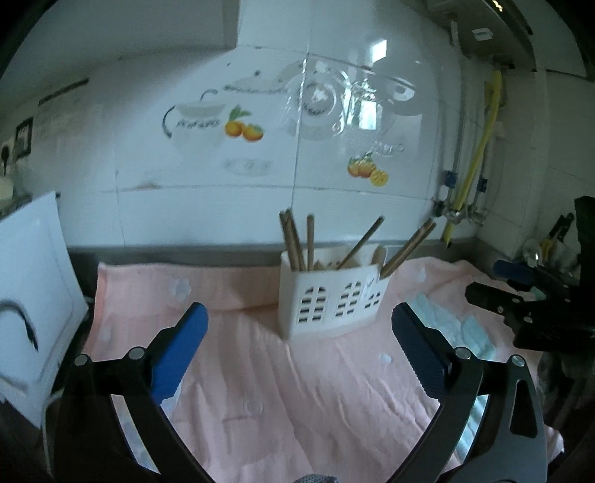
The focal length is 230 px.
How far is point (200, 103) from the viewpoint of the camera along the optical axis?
11.64 inches

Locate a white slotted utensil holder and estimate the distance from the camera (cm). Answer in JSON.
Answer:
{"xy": [330, 297], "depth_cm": 33.3}

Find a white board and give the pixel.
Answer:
(33,282)

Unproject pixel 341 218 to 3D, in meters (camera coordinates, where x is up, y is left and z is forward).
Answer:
(0.044, -0.084, 0.454)

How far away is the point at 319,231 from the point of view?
0.453 meters

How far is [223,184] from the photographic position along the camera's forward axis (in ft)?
1.200

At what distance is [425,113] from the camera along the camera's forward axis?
0.401m

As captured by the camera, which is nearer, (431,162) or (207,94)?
(207,94)

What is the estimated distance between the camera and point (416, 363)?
75 mm

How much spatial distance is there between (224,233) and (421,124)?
477 millimetres

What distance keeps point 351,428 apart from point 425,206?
0.501m

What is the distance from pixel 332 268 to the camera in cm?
38.5

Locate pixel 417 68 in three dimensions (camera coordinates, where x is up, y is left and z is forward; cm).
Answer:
(38.3, -26.1, 34.9)

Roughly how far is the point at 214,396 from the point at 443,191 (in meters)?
0.646

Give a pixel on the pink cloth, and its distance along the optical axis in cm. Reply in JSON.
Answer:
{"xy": [282, 389], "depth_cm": 26.8}

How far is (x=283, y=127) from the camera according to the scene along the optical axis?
0.351 meters

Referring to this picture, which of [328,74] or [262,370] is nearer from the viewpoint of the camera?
[262,370]

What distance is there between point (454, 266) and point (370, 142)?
43.1cm

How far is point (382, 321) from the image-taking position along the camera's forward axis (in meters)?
0.420

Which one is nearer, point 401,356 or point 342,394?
point 342,394
